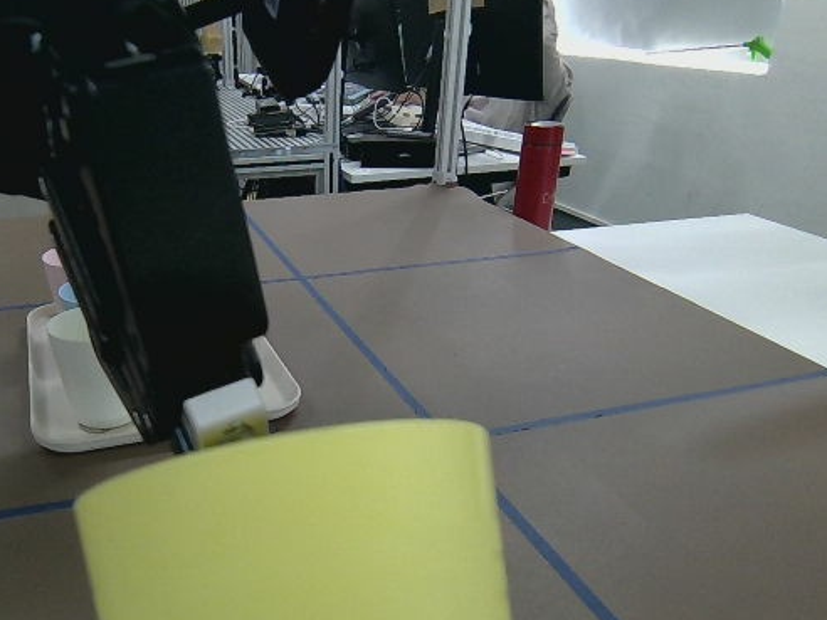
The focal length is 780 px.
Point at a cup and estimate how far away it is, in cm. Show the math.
Pixel: (94, 400)
Opposite edges: (56, 315), (108, 429)
Apparent size = sqrt((108 - 56)**2 + (429 - 315)**2) = 125 px
Physical size ~ 10.0 cm
Distance from the camera = focal length * physical size / apparent size = 780 * 10.0 / 125 = 62.4 cm
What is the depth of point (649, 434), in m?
0.623
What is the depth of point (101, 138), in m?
0.182
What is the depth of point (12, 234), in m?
1.128
